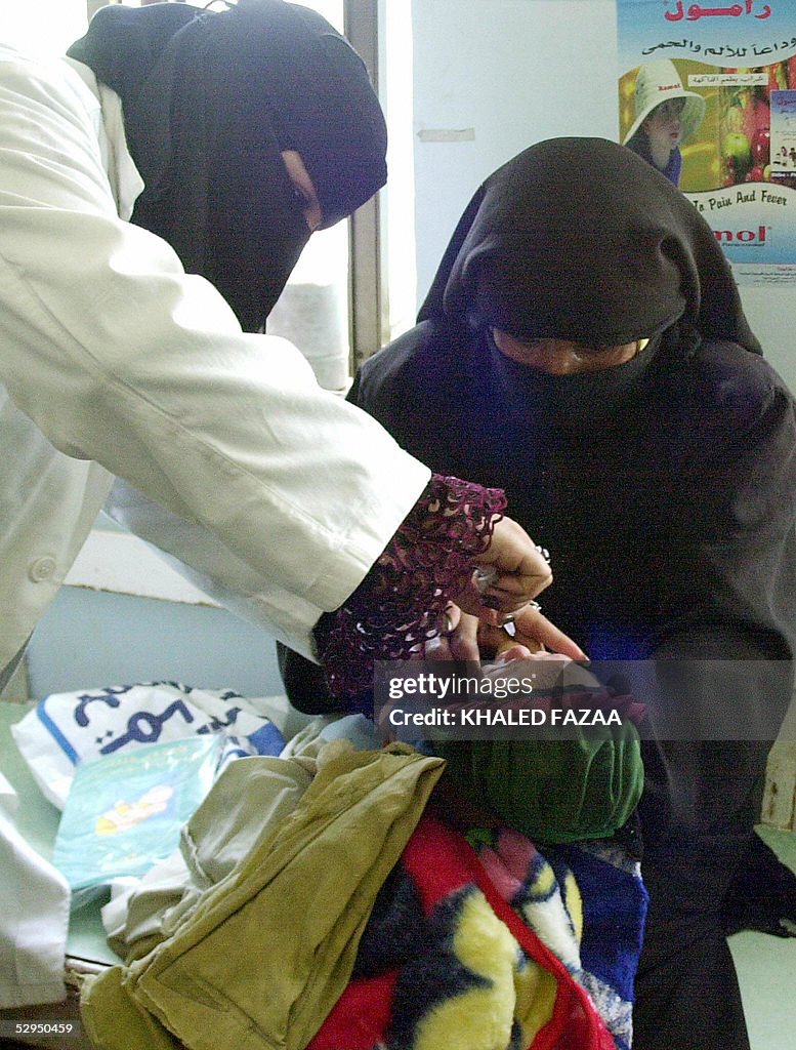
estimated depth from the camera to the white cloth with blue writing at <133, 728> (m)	2.1
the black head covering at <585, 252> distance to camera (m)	1.4
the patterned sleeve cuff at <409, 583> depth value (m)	1.1
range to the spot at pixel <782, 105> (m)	1.6
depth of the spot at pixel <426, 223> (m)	1.8
